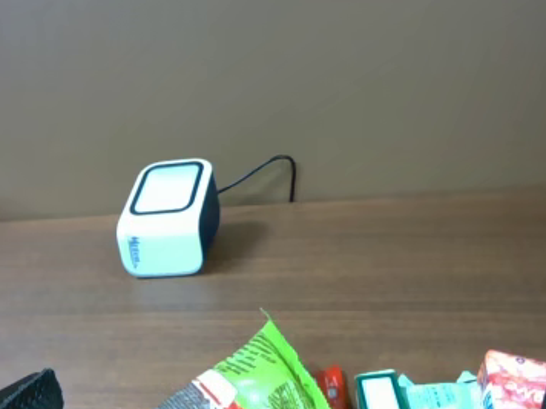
Camera-wise, the surface at <427, 9> or the surface at <5, 83>, which is closer?
a) the surface at <5, 83>
b) the surface at <427, 9>
b
Camera-wise, the surface at <301, 117> or the surface at <451, 389>, which is closer?
a) the surface at <301, 117>
b) the surface at <451, 389>
b
Camera-wise, the surface at <11, 104> or the surface at <330, 281>, which is closer?
a) the surface at <11, 104>
b) the surface at <330, 281>
b
What distance separates the surface at <330, 281> from the surface at <425, 16>?
a) 54.6 cm
b) 29.8 cm
b
